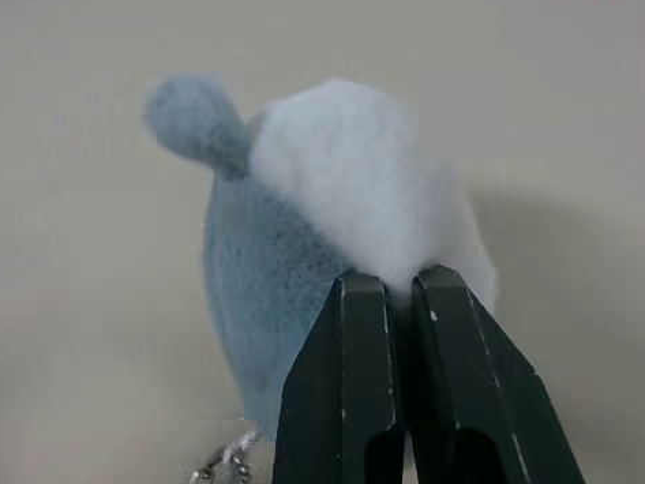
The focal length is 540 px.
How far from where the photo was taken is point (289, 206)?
10.3 centimetres

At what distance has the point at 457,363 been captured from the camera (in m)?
0.068

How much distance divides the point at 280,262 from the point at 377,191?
0.025 m

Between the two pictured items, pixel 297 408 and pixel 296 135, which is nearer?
pixel 297 408

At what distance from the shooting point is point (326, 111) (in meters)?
0.102

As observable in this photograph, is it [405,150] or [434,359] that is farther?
[405,150]

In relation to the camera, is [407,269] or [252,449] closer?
[407,269]

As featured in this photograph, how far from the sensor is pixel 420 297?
8.2 centimetres

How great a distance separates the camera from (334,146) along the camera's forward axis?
0.100 m

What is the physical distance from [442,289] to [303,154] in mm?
38

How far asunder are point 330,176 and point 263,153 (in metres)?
0.016

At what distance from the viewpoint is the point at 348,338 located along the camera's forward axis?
0.072 m

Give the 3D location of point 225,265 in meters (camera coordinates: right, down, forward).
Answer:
(-0.021, 0.005, 0.118)

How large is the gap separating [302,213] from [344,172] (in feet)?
0.037

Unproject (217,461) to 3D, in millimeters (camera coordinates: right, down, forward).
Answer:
(-34, 72, 178)

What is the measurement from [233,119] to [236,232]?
24 millimetres

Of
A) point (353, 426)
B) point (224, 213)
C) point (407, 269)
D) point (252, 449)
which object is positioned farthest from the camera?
point (252, 449)

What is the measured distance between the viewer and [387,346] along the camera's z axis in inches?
2.77

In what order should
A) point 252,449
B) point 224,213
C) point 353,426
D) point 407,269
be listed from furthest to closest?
point 252,449, point 224,213, point 407,269, point 353,426

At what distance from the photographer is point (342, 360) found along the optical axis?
0.224 feet

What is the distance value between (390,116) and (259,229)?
34 millimetres

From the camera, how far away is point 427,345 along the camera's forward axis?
0.072 m

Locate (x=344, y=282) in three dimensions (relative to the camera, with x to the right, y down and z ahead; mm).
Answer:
(4, 7, 88)
